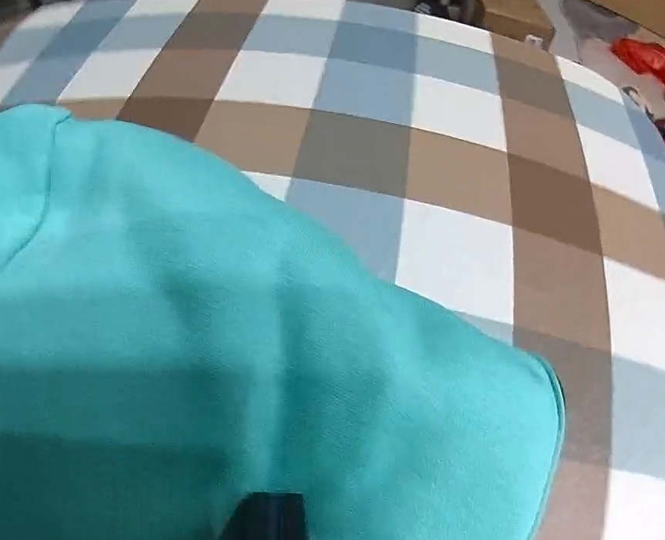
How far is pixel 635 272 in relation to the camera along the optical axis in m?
0.240

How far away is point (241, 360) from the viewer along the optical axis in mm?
134

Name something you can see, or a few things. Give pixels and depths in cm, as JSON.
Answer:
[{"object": "checked tablecloth", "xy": [414, 83], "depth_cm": 29.2}]

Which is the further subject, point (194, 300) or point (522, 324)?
point (522, 324)

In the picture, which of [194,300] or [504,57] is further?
[504,57]

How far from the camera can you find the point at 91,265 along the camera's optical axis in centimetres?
15.1

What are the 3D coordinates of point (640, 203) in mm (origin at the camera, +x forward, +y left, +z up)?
(266, -203, 56)

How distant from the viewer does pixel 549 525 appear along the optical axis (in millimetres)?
166

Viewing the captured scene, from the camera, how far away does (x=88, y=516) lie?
11.8cm

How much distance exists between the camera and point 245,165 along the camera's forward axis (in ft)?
0.786

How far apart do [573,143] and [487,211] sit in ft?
0.351

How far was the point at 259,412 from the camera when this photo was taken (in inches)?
5.07

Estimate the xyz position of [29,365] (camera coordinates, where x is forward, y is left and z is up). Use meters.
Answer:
(0.130, 0.099, -0.027)

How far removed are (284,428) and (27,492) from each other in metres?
0.089

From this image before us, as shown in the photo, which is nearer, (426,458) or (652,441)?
(426,458)

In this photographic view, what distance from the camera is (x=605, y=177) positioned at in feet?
0.890

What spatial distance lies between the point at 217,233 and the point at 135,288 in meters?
0.033
